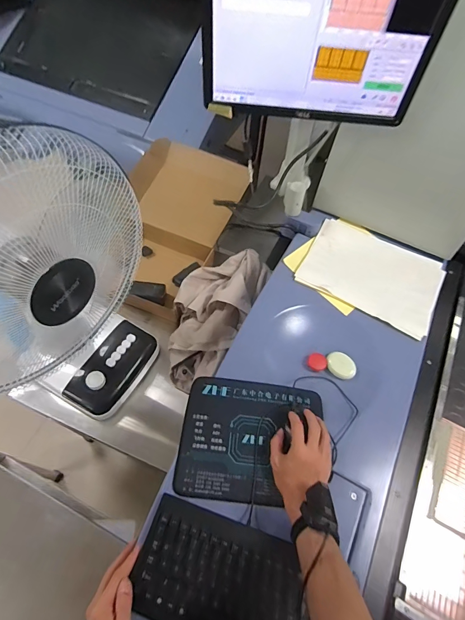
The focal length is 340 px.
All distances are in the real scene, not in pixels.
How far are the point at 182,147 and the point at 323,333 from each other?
0.865m

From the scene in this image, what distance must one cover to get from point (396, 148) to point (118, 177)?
25.20 inches

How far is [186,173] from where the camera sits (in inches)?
47.94

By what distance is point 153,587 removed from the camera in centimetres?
48.2

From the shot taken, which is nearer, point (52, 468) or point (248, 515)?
point (248, 515)

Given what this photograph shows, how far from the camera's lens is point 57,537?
0.759 metres

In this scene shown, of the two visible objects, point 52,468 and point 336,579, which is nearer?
point 336,579

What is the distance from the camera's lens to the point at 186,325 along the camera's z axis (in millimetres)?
931

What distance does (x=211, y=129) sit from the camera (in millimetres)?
1254

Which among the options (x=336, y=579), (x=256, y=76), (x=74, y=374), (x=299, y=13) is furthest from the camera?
(x=74, y=374)

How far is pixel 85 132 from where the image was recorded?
137.2 cm

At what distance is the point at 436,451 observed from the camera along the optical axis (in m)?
0.610

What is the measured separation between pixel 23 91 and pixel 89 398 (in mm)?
1333

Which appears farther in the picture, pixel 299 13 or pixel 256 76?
pixel 256 76

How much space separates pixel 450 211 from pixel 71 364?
990mm

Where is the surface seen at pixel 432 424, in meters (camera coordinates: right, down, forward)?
(0.375, 0.214, 0.637)

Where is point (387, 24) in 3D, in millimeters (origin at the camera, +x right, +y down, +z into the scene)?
(232, -430, 511)

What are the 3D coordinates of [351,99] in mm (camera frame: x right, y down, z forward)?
(214, -378, 609)

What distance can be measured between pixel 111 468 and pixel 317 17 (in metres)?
1.511

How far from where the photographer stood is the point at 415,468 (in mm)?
594

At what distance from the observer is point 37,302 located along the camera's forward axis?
0.545 metres

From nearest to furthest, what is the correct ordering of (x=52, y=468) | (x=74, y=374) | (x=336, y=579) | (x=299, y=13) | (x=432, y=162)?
(x=336, y=579), (x=299, y=13), (x=432, y=162), (x=74, y=374), (x=52, y=468)

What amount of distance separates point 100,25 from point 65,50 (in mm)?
199
